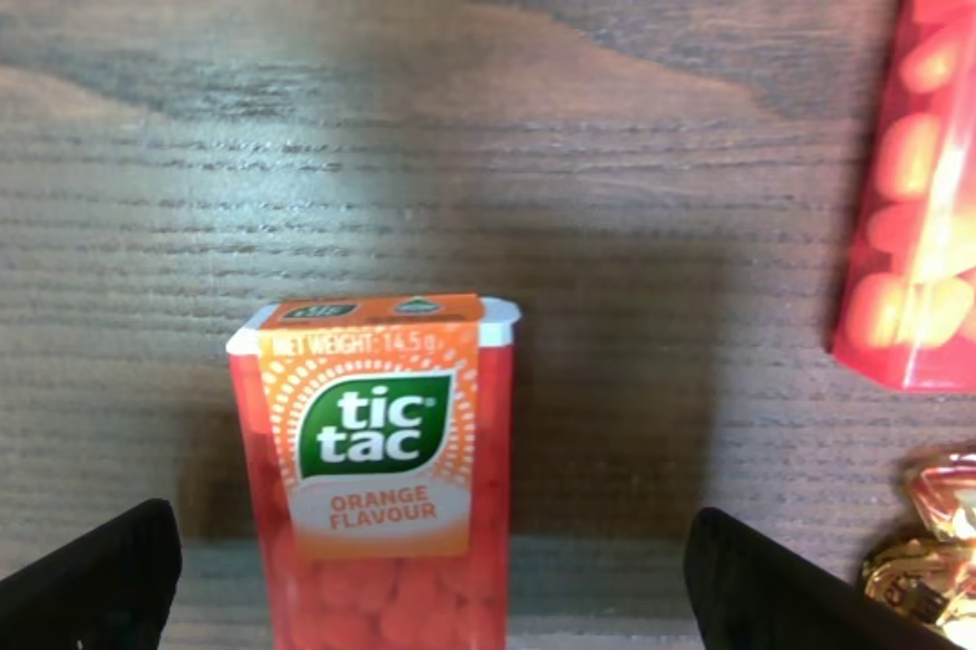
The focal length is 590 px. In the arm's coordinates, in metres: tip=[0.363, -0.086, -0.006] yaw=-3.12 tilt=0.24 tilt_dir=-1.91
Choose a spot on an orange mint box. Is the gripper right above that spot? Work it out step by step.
Orange mint box: pixel (378, 461)
Spot straight below the gripper: (421, 543)
Error right in the image: about -0.006 m
Error up in the image: about 0.020 m
Image right, in the arm's axes = (cos(yaw), sin(yaw)) = (cos(-3.12), sin(-3.12)) = (-1.000, -0.022)
Image up, in the arm's axes = (-sin(yaw), cos(yaw)) = (0.022, -1.000)
Move = error right * image right + error up * image up = -0.006 * (-1.000, -0.022) + 0.020 * (0.022, -1.000) = (0.006, -0.020) m
New position = tip + move = (0.363, -0.086) + (0.006, -0.020) = (0.369, -0.106) m
Distance to move = sqrt(0.006^2 + (-0.020)^2) = 0.021 m
Lined up (within 0.02 m)? 0.021 >= 0.02, so no
